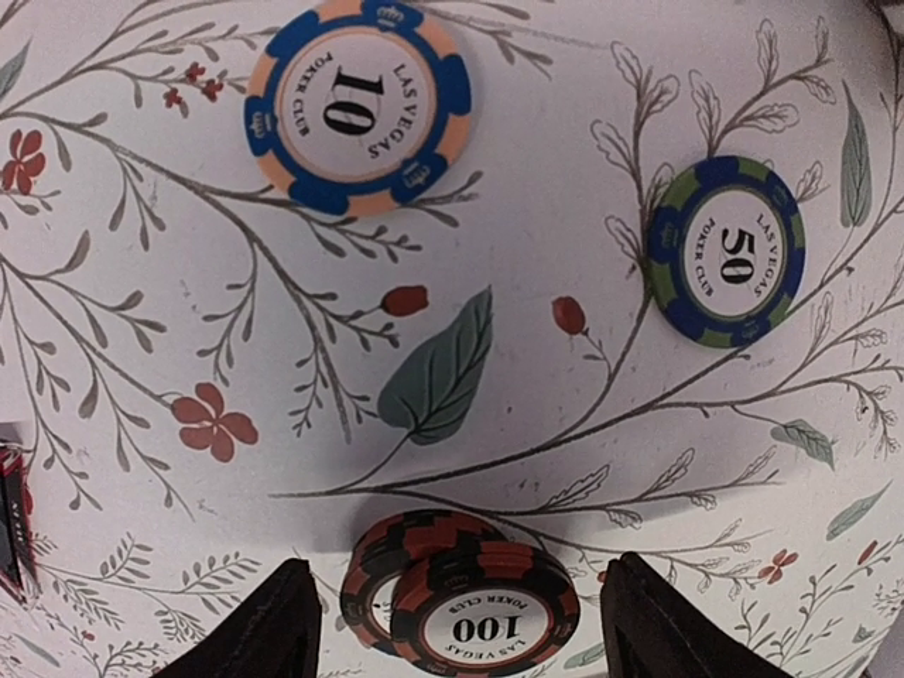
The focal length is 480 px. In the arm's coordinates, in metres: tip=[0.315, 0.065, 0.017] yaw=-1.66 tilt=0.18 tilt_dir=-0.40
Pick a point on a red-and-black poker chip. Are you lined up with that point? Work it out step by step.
Red-and-black poker chip: pixel (410, 537)
Where the gripper would land: (460, 582)
Error right in the picture ≈ -0.010 m
Error up in the picture ≈ 0.013 m
Picture right, in the arm's axes = (cos(yaw), sin(yaw)) = (cos(-1.66), sin(-1.66)) = (-0.089, -0.996)
Picture up, in the arm's axes = (-sin(yaw), cos(yaw)) = (0.996, -0.089)
Move = error right × picture right + error up × picture up = -0.010 × (-0.089, -0.996) + 0.013 × (0.996, -0.089) = (0.014, 0.009) m
Goal = tip + move = (0.315, 0.065) + (0.014, 0.009) = (0.329, 0.074) m
Length of the move = √(0.014² + 0.009²) = 0.017 m
Lined up (within 0.02 m)? 0.017 < 0.02, so yes
